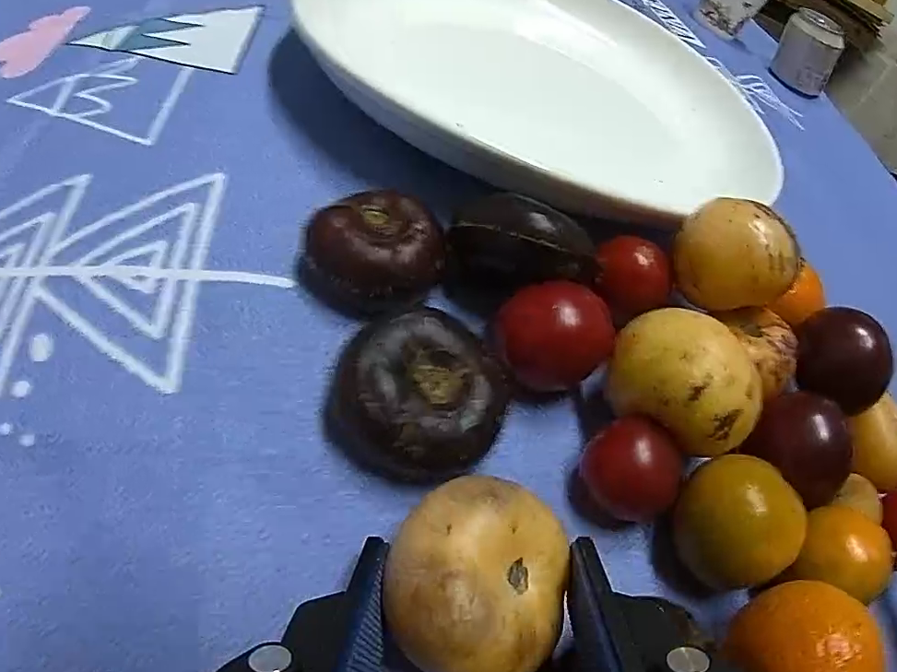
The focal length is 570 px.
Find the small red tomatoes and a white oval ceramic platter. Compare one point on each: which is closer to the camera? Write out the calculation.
Small red tomatoes: at (555, 334), depth ≈ 14.6 cm
White oval ceramic platter: at (535, 69), depth ≈ 26.2 cm
Compare the depths: 14.6 < 26.2
Answer: small red tomatoes
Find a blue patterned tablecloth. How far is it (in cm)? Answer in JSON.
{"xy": [64, 521], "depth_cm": 10.5}
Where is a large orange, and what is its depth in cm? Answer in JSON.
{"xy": [807, 636], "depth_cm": 10.3}
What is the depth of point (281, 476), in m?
0.13
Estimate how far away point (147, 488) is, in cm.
11.7
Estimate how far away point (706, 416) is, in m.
0.13
